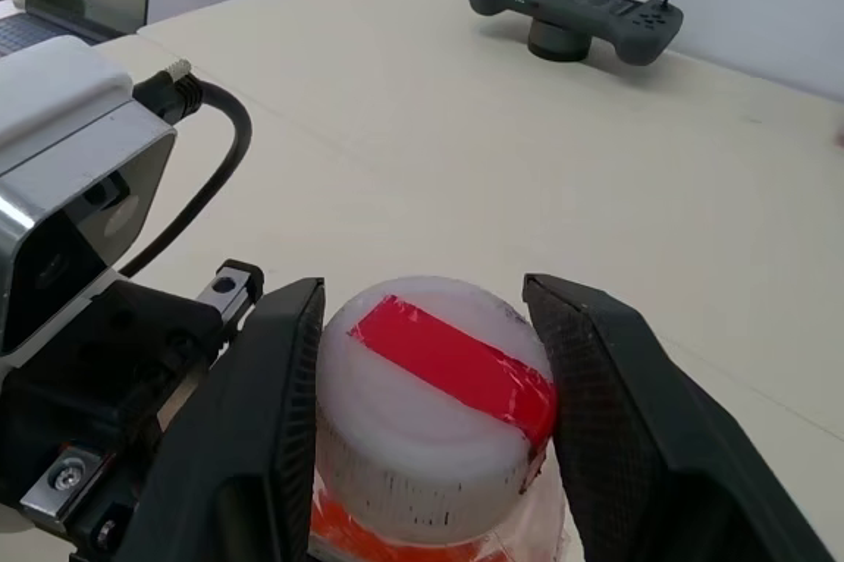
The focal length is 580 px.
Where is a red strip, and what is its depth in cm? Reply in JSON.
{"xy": [470, 370], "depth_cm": 8.5}
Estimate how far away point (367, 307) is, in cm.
9.4
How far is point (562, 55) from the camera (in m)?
0.597
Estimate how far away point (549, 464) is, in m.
0.088
